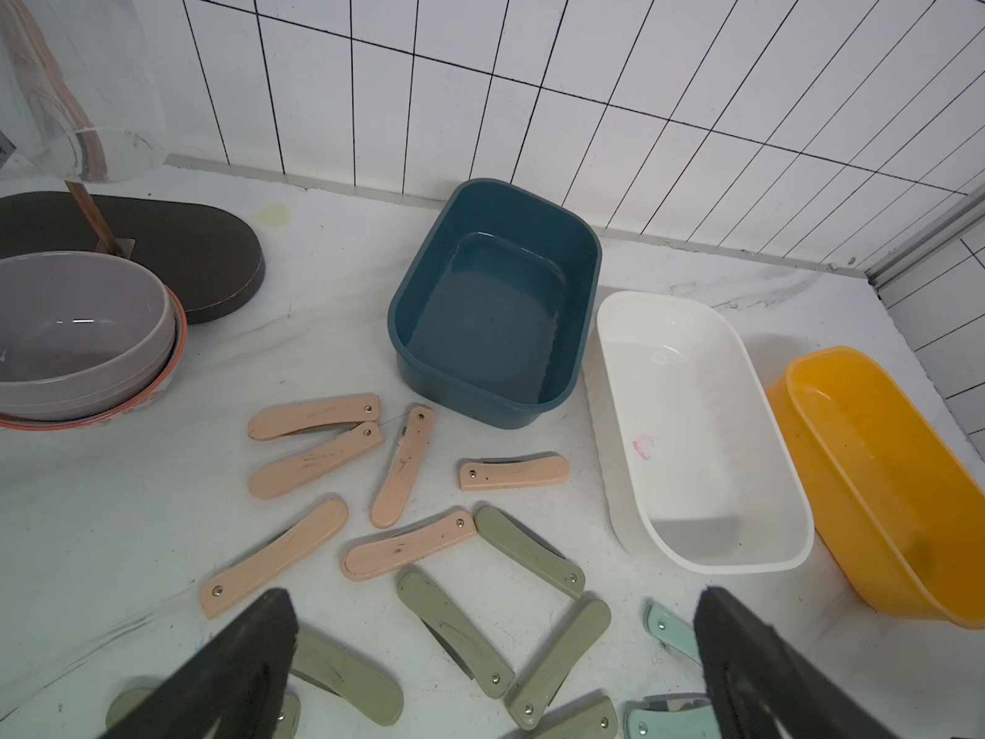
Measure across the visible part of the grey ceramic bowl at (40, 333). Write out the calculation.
Physical size ≈ 11.1 cm
Edge pixels: (36, 252), (60, 429)
Size in the image = √((60 - 36)² + (429 - 252)²) = 179 px
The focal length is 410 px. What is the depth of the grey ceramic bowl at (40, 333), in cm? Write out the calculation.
Depth = focal length × physical size / size in the image = 410 × 11.1 / 179 = 25.4 cm
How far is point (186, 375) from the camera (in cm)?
32.7
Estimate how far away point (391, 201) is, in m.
0.497
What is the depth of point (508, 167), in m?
0.500
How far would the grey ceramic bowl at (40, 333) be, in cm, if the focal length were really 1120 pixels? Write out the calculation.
Depth = focal length × physical size / size in the image = 1120 × 11.1 / 179 = 69.5 cm
